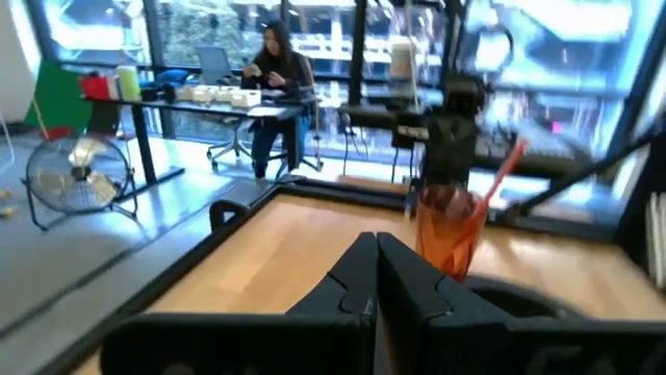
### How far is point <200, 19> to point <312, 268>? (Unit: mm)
3821 millimeters

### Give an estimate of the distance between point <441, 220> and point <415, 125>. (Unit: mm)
191 millimeters

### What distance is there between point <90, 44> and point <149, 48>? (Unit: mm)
806 millimeters

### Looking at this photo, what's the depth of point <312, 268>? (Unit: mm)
562 millimeters

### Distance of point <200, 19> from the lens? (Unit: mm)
3539 millimeters

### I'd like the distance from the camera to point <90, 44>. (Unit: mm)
3919 millimeters

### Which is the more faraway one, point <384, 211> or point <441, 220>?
point <384, 211>

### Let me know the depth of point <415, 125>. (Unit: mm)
550 millimeters

